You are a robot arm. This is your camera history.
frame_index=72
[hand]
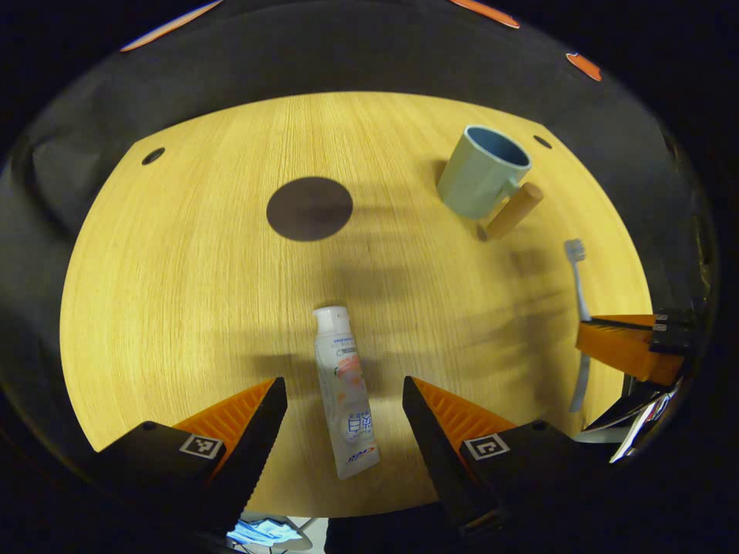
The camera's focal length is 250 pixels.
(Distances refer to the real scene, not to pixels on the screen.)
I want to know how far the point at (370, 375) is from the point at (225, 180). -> The distance of the point at (370, 375) from the point at (225, 180) is about 265 mm.
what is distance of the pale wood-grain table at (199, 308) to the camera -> Seen from the camera, the pale wood-grain table at (199, 308) lies at a depth of 168 mm.
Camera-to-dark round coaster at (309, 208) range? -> Along the camera's viewing axis, the dark round coaster at (309, 208) is 215 mm out.
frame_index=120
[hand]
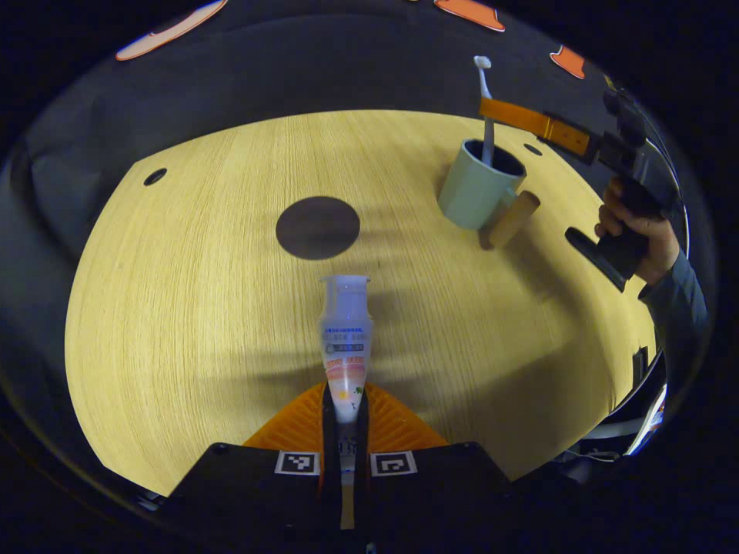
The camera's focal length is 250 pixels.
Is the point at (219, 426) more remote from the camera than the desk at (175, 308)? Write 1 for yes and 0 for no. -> 0
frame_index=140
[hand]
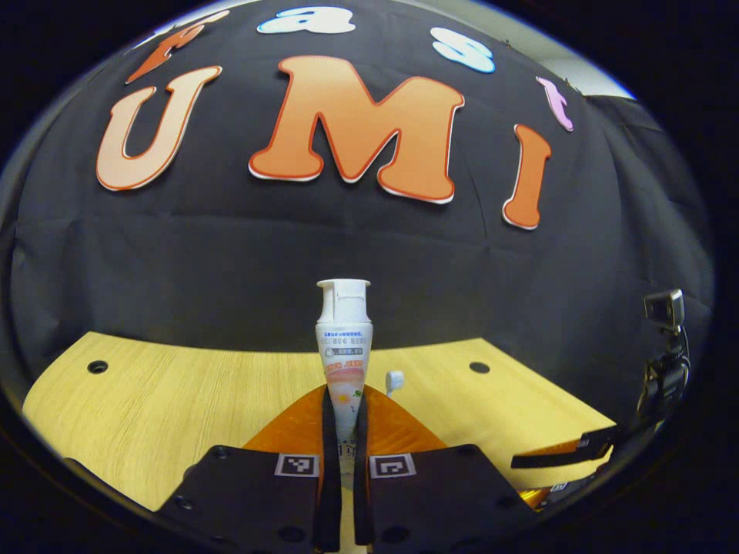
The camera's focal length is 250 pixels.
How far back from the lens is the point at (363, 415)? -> The point at (363, 415) sits 101 mm from the camera.
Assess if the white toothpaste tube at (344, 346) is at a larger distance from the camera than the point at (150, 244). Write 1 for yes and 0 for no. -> 0
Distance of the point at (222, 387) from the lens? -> The point at (222, 387) sits 363 mm from the camera.
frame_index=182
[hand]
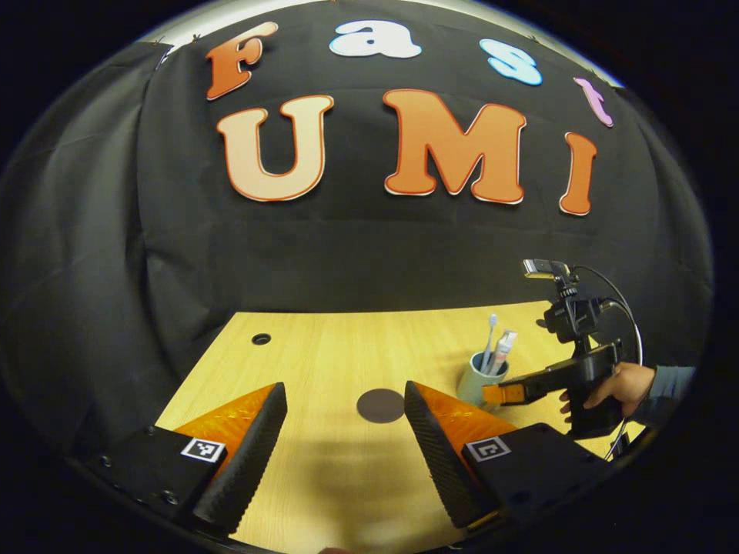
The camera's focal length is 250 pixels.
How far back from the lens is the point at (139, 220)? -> The photo places the point at (139, 220) at a depth of 432 mm.
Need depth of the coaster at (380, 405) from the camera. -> In this image, the depth of the coaster at (380, 405) is roughly 426 mm.
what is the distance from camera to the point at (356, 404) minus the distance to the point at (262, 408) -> The point at (356, 404) sits deeper in the scene than the point at (262, 408), by 328 mm.
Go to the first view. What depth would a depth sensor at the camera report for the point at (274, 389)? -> The point at (274, 389) is at a depth of 113 mm.
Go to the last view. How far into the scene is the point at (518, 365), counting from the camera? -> The estimated depth of the point at (518, 365) from the camera is 511 mm.
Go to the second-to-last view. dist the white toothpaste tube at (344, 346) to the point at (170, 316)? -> The white toothpaste tube at (344, 346) and the point at (170, 316) sit about 484 mm from each other.
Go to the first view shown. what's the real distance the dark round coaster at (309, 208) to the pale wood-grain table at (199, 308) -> The 3D distance between the dark round coaster at (309, 208) and the pale wood-grain table at (199, 308) comes to 141 mm.
